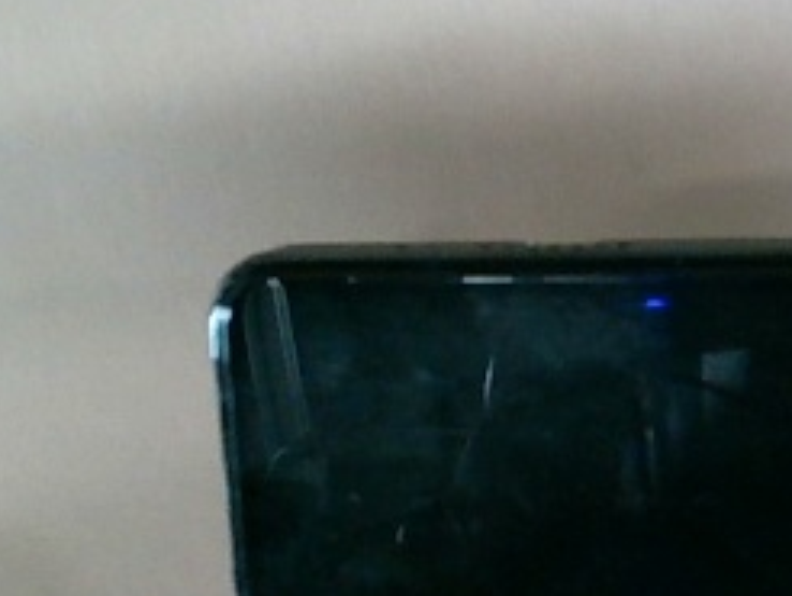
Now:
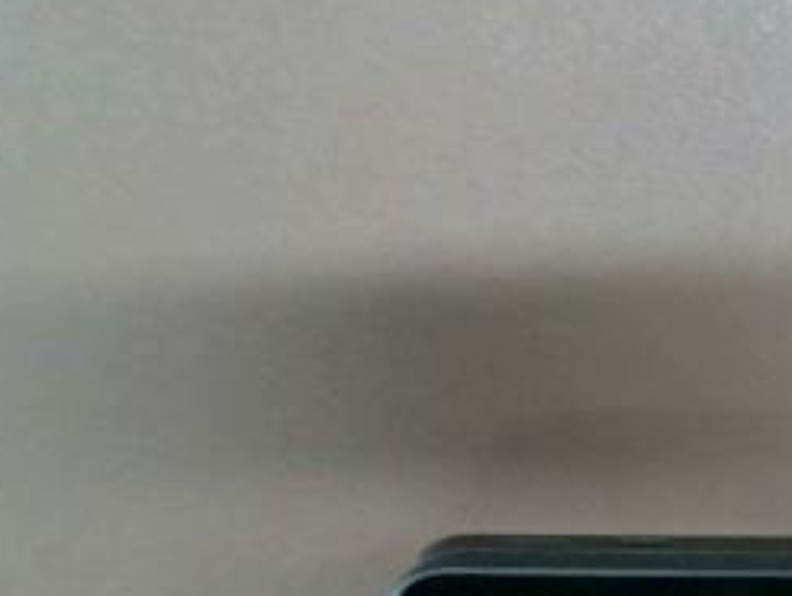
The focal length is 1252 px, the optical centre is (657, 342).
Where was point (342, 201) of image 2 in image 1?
out of view
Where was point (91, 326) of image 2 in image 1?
out of view
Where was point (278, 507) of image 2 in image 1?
out of view
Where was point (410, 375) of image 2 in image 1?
out of view
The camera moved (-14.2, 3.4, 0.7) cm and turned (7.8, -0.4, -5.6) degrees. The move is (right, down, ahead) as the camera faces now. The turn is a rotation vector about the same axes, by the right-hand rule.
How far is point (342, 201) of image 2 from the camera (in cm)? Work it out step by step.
Match in image 1: out of view, so can't triangulate
Depth by eye ≈ 18.0 cm
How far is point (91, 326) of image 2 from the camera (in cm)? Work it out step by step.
Match in image 1: out of view, so can't triangulate
Depth by eye ≈ 18.5 cm
